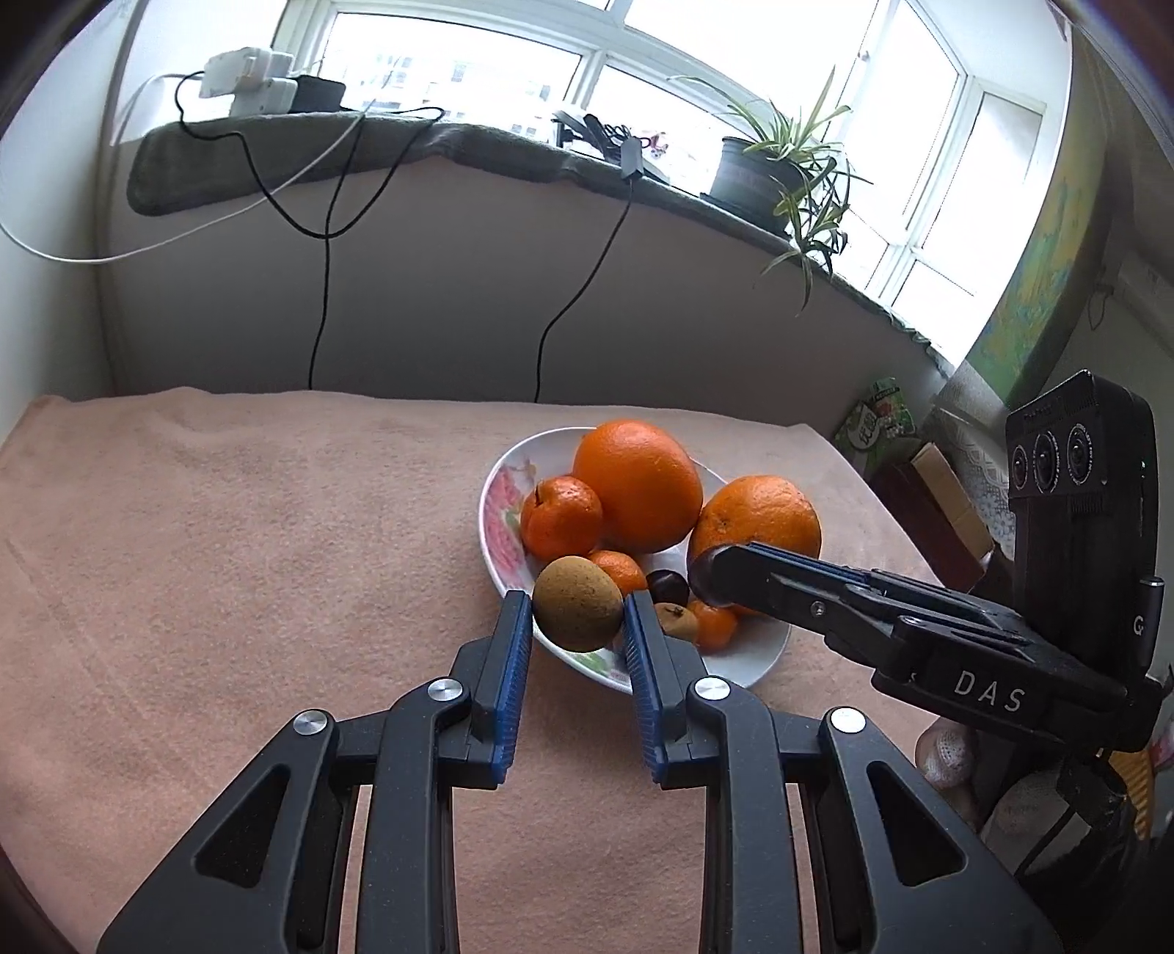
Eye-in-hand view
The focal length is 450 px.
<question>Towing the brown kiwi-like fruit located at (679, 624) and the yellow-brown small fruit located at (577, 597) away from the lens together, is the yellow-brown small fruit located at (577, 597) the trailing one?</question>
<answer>yes</answer>
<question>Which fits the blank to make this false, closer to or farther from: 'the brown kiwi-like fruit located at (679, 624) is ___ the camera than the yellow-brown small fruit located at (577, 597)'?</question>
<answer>closer to</answer>
